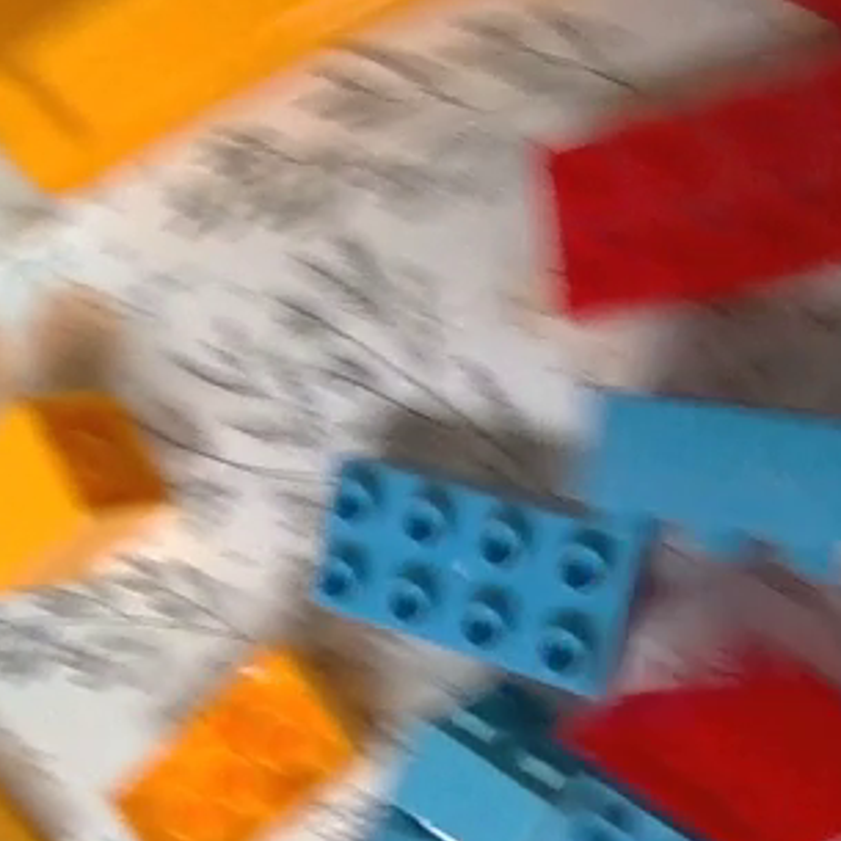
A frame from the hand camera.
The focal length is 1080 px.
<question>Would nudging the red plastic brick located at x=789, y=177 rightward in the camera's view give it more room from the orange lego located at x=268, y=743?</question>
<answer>yes</answer>
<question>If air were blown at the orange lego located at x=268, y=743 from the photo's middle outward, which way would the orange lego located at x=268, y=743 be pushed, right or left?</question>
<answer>left</answer>
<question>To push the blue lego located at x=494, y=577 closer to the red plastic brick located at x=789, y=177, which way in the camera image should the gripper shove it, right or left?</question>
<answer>right</answer>
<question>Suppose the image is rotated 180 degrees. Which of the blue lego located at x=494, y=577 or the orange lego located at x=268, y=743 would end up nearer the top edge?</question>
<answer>the orange lego</answer>
